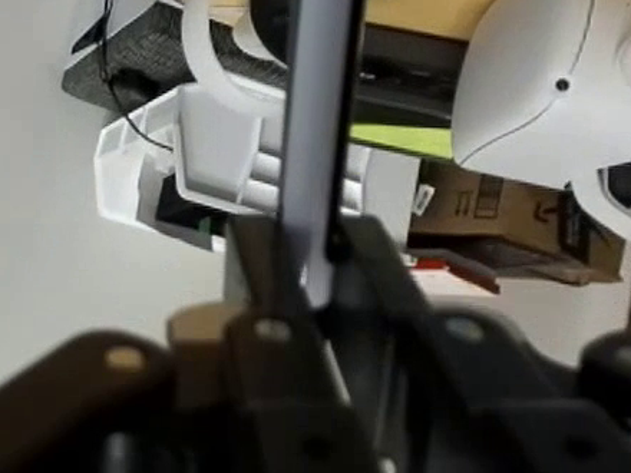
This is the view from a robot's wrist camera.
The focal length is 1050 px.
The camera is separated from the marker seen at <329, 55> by 0.15 m.
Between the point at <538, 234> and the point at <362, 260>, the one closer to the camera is the point at <362, 260>.
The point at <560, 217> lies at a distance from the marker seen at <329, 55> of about 1.74 m.
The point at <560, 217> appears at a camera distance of 1.85 m.
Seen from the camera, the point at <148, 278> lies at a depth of 1.91 m.
